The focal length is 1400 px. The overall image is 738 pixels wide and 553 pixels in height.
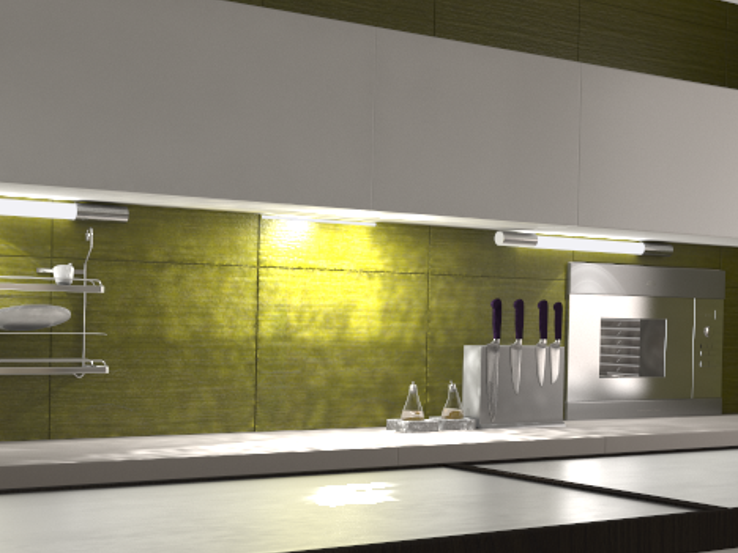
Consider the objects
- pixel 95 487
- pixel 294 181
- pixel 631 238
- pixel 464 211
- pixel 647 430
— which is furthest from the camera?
pixel 631 238

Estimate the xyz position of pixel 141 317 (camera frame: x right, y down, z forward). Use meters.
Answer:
(-0.53, 0.10, 3.36)

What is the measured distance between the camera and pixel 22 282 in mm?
3211

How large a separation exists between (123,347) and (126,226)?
0.28 metres

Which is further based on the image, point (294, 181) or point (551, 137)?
point (551, 137)

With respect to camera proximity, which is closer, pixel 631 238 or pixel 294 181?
pixel 294 181

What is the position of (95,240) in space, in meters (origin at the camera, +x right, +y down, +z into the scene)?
(-0.62, -0.08, 3.30)

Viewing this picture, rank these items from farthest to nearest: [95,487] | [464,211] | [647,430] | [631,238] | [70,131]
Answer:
[631,238], [647,430], [464,211], [70,131], [95,487]

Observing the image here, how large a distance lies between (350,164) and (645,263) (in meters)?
1.34

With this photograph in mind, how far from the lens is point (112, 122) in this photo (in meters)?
2.97

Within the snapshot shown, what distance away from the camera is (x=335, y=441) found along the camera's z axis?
3.29 meters

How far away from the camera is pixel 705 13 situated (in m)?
4.40

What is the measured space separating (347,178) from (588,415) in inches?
49.5

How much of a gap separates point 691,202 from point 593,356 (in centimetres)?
56

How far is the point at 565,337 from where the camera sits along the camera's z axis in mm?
4076

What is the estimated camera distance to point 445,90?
344cm

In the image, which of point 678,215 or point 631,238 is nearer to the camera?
point 678,215

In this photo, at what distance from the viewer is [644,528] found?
176 centimetres

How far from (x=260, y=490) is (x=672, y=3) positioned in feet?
9.16

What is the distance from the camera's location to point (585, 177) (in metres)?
3.68

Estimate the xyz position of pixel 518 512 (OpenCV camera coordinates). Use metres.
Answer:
(0.20, 0.31, 1.84)

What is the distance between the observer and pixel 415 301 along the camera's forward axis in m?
3.79

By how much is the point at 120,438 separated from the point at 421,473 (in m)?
1.21
